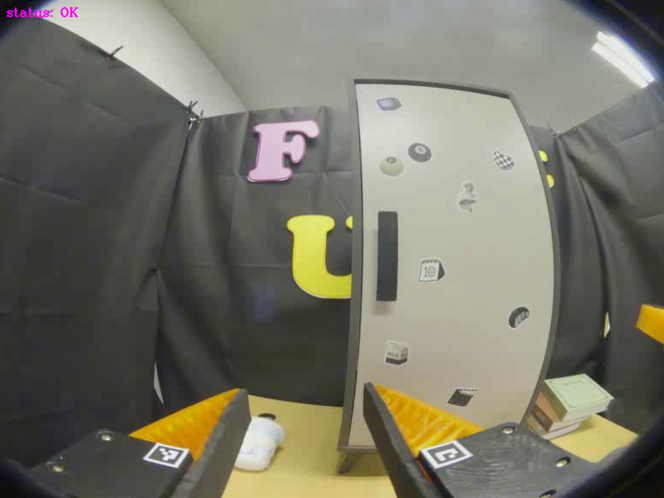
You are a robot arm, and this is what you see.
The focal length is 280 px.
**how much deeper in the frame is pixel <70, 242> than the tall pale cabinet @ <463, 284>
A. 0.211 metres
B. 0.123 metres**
B

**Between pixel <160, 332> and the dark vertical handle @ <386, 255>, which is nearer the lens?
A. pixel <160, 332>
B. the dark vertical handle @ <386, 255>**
B

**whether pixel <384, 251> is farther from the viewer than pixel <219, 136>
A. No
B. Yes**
A

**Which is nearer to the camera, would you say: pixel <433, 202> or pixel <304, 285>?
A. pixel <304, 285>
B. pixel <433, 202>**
B

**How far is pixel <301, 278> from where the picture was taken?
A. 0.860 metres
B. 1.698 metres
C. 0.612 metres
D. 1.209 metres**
A

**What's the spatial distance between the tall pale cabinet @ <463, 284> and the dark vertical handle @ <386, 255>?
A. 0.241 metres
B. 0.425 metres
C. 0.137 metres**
C

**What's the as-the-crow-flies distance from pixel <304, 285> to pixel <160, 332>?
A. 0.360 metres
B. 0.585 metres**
B

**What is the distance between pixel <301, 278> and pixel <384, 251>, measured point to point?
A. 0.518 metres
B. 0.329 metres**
A

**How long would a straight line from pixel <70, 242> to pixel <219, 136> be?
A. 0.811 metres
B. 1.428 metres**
A

